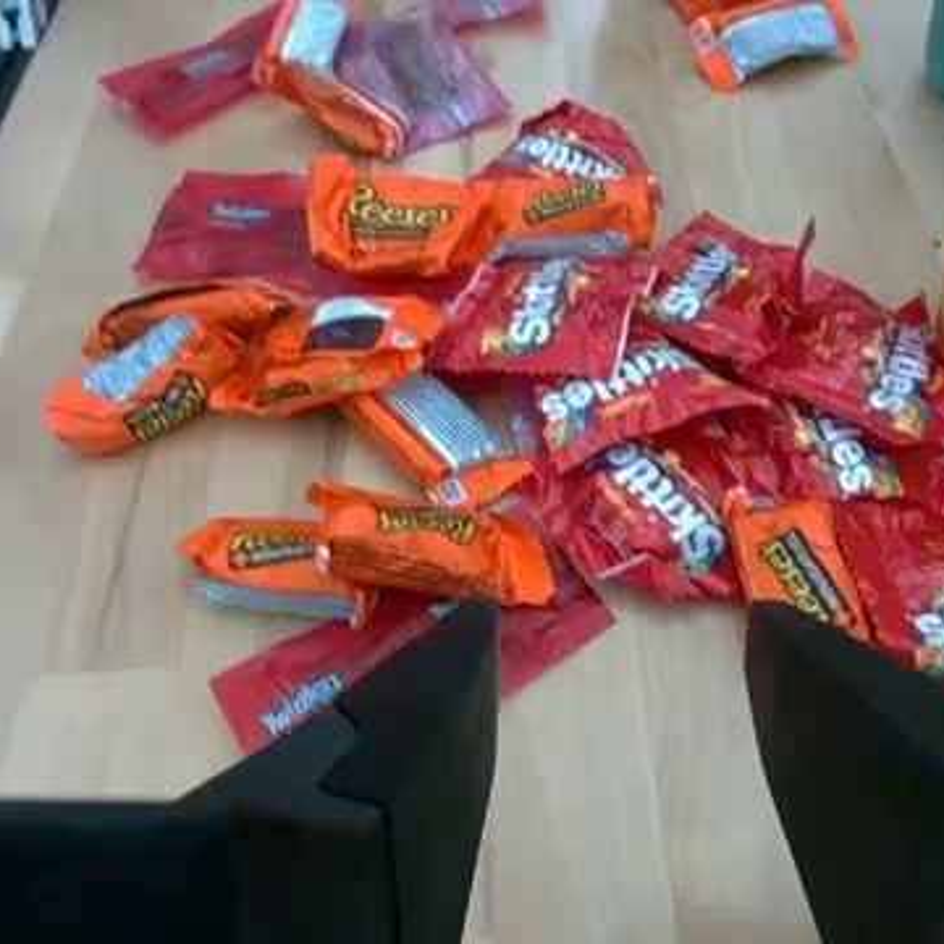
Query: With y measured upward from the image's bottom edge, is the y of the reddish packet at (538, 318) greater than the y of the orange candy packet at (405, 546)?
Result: yes
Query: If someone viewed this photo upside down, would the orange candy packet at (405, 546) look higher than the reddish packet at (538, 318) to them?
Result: yes
